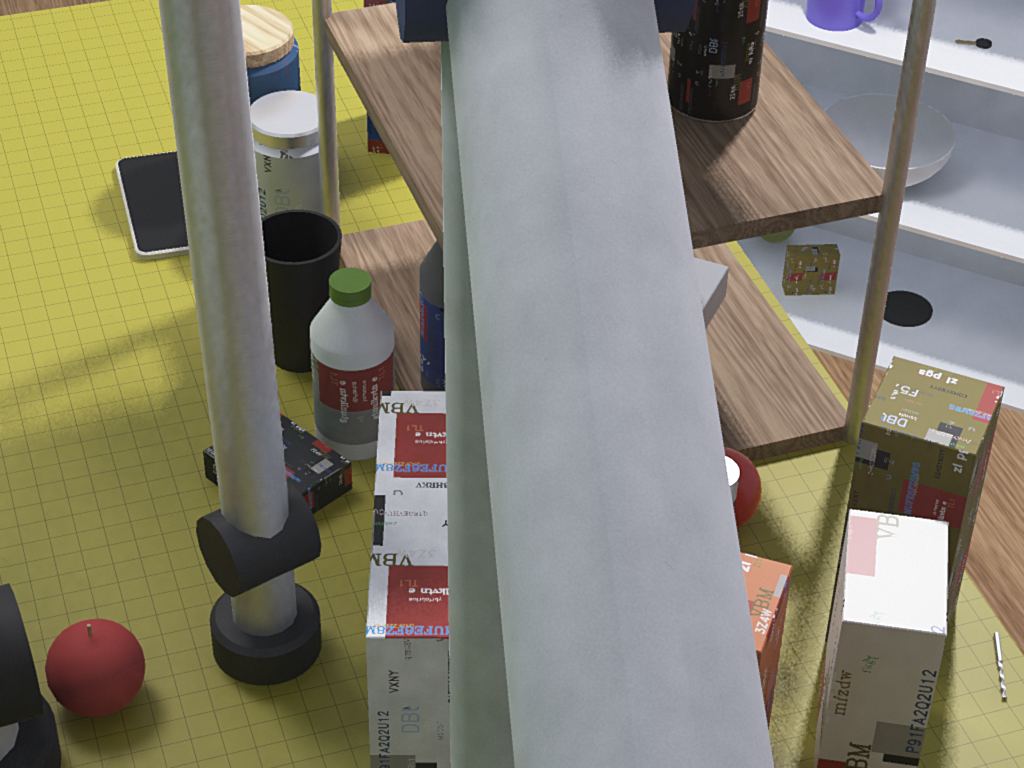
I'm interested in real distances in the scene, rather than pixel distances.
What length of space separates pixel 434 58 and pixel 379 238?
22.5 cm

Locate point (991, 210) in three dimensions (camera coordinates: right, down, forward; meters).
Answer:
(0.679, -0.246, 2.979)

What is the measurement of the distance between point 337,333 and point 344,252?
0.25 meters

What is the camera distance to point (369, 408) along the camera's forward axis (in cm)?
153.7

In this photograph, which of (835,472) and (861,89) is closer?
(835,472)

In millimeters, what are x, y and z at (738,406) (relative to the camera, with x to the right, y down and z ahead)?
(172, 17, 1598)

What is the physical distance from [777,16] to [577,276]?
2.29 metres

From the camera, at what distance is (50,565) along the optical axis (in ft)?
4.84

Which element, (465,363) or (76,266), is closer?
(465,363)

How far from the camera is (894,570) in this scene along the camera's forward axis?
4.115 feet

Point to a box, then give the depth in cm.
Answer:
(883, 642), 122.8 cm

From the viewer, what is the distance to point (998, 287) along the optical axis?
128.51 inches

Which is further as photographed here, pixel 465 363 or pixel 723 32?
pixel 723 32

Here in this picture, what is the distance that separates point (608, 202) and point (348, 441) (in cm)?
89.3

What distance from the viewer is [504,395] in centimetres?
66.0

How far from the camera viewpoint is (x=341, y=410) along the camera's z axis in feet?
5.04

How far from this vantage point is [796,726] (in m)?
1.38

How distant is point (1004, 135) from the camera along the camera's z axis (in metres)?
3.13
